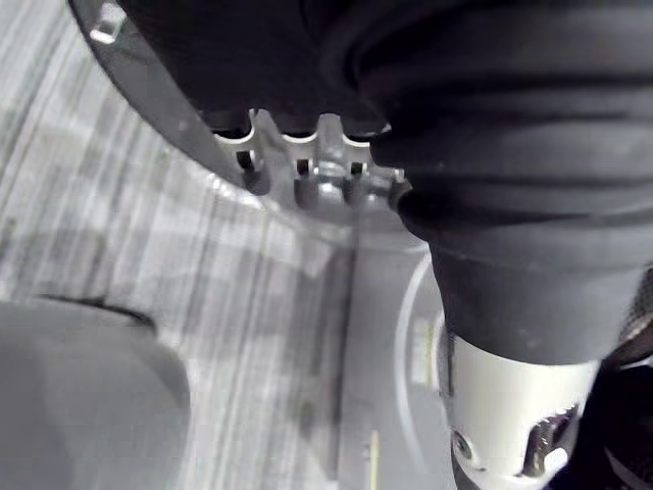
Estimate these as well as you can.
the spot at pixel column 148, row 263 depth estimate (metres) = 0.53
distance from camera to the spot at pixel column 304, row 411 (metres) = 0.62
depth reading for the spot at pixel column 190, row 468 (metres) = 0.52
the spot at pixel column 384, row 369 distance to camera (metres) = 0.56
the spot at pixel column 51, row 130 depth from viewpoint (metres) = 0.50
